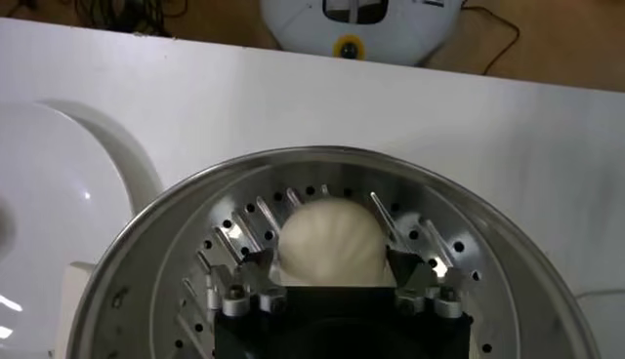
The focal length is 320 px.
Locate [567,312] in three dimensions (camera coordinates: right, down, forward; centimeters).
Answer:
(12.6, 6.6, 15.8)

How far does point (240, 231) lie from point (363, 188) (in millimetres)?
100

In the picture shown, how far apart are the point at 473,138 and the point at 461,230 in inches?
7.08

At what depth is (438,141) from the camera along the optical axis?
0.370 m

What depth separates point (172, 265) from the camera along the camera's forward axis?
9.39 inches

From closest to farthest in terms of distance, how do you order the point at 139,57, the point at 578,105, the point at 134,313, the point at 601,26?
1. the point at 134,313
2. the point at 578,105
3. the point at 139,57
4. the point at 601,26

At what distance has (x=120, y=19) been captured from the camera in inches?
44.78

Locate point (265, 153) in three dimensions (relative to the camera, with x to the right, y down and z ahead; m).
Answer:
(-0.027, -0.015, 0.171)

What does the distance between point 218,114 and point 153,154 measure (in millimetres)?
99

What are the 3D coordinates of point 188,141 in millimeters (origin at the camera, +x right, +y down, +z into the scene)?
(-159, -49, 398)

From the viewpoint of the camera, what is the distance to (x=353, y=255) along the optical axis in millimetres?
206

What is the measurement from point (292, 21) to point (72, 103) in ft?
2.132

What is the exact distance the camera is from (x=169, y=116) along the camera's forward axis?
398 millimetres

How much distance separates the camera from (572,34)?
1.019m

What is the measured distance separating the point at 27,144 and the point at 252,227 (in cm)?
37.1

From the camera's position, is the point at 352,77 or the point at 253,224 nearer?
the point at 253,224

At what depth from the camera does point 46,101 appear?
1.350 feet

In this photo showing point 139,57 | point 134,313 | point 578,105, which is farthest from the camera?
point 139,57

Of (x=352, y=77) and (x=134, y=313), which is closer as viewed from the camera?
(x=134, y=313)

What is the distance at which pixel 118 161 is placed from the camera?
0.409 metres

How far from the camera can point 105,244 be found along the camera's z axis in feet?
1.344

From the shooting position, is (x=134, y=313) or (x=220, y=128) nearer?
(x=134, y=313)

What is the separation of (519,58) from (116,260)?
1.245m
